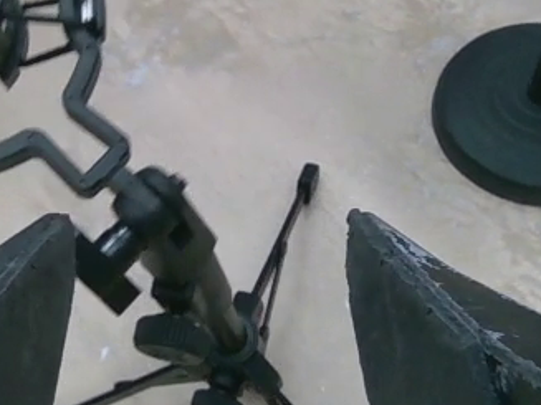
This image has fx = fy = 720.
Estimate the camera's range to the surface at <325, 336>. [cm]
35.6 cm

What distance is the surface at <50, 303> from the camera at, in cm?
12.5 cm

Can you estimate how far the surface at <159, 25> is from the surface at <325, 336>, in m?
0.228 m

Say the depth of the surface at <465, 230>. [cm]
37.3 cm

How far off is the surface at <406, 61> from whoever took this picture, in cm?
42.3 cm

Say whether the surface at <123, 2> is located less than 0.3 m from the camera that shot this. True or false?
False

